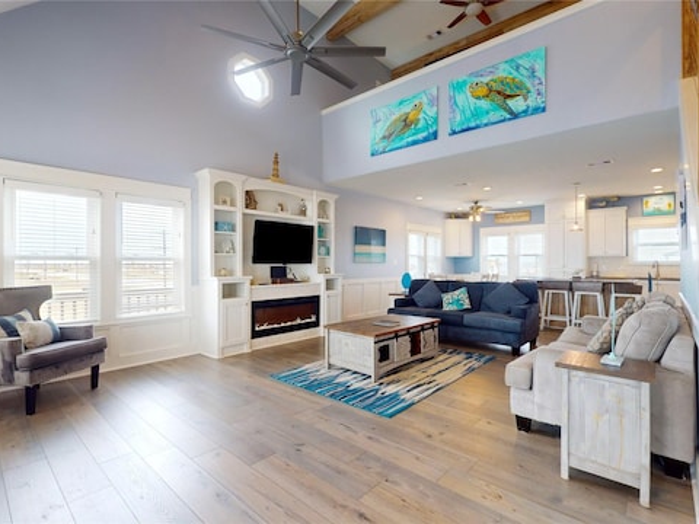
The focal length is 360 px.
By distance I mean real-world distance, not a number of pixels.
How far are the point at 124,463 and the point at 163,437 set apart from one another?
12.8 inches

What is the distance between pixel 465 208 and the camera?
9.14 meters

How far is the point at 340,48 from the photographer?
3680mm

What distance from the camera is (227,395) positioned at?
3383 millimetres

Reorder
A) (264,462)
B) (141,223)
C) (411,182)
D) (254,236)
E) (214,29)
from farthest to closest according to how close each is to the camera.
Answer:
(411,182) > (254,236) > (141,223) > (214,29) > (264,462)

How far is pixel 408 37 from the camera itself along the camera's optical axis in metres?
7.05

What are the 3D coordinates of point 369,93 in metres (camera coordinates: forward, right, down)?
(5.66, 0.33, -2.66)

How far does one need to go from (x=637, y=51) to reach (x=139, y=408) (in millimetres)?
5600

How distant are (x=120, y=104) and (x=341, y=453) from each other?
14.8 ft

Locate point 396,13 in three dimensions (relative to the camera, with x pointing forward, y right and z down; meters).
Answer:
(6.43, 0.87, -4.47)

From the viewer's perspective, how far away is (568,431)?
1990 mm

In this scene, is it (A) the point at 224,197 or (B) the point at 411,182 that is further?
(B) the point at 411,182

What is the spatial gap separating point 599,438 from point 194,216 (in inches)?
193

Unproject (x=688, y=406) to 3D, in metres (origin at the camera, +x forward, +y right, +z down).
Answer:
(1.94, 1.92, 0.82)

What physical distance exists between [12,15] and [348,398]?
4906mm

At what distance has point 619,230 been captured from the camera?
7.17 metres

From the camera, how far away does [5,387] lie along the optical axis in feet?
11.8

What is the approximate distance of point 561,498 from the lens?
1.84 m

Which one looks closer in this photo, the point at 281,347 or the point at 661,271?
the point at 281,347

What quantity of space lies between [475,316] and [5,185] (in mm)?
5428

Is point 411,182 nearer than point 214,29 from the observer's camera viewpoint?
No

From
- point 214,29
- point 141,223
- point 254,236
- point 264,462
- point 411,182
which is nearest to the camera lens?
point 264,462

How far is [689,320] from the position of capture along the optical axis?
2549mm
